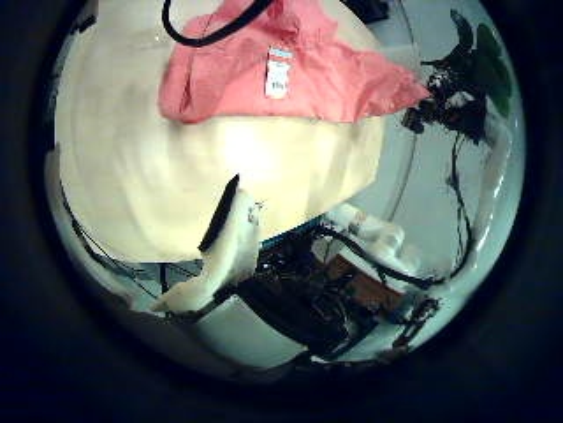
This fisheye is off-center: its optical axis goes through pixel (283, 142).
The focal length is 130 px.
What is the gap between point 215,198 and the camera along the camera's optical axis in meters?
0.218

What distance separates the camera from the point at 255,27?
0.554ft

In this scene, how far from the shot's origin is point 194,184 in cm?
19.3

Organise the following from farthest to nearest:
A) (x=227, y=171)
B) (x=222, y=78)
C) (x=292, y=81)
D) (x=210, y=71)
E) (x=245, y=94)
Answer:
(x=292, y=81) > (x=227, y=171) > (x=245, y=94) > (x=222, y=78) > (x=210, y=71)

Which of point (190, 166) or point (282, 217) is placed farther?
point (282, 217)

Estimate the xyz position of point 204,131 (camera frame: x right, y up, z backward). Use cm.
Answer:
(-12.4, 1.8, -19.1)

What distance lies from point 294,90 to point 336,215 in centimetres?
48.0

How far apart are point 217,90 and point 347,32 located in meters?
0.460

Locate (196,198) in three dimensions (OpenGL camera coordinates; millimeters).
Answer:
(-154, -98, -198)

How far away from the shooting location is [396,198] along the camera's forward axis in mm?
883

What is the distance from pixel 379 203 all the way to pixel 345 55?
130.5cm

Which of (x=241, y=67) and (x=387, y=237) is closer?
(x=241, y=67)

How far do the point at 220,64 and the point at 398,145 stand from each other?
125.5 cm

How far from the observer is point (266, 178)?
272 millimetres

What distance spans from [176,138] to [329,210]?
0.550 meters

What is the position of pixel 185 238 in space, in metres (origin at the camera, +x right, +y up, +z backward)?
(-0.199, -0.195, -0.190)

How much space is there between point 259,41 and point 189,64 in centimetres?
11.5

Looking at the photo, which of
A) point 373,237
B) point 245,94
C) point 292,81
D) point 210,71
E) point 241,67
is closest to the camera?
point 210,71

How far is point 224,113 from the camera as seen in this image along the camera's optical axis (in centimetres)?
19.2

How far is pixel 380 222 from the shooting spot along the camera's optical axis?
0.347 meters

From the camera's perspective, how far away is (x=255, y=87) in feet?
0.682

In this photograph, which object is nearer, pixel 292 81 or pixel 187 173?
pixel 187 173

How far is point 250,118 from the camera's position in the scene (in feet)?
0.753
